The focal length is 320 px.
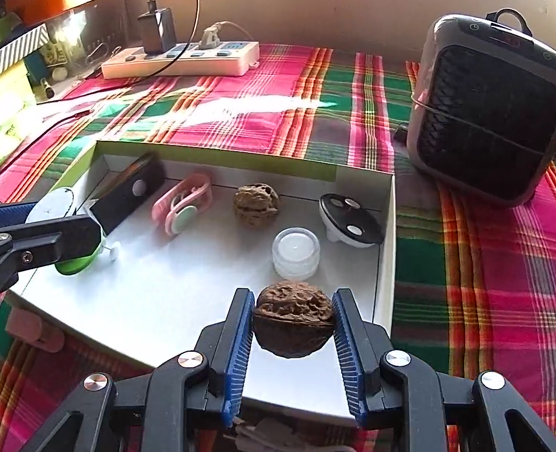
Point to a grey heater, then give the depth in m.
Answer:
[493, 105], 0.163 m

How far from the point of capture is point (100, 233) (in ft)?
0.419

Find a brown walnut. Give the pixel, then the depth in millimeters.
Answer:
(294,317), 105 millimeters

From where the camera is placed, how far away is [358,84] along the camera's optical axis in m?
0.356

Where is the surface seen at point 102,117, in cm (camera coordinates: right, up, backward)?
(-22.0, 13.3, -33.8)

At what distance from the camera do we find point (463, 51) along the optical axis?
15.6 cm

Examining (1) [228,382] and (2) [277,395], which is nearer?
(1) [228,382]

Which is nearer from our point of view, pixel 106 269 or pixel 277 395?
pixel 277 395

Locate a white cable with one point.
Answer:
(292, 444)

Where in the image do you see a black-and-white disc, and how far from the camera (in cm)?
(349, 221), 18.5 cm

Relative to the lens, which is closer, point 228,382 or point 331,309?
point 228,382

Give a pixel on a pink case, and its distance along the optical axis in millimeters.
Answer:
[35, 328], 140 millimeters

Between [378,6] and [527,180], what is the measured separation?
402 millimetres

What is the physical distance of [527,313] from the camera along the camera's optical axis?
0.157 meters

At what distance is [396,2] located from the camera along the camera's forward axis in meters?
0.396

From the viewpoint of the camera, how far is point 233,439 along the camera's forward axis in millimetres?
130

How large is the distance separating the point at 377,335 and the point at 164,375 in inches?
2.45

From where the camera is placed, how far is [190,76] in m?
0.392

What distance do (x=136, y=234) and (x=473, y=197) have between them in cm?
26.1

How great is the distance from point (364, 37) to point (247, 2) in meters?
0.218

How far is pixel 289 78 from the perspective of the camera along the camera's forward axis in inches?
14.53

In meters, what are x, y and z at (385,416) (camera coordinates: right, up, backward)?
(0.026, -0.047, -0.065)
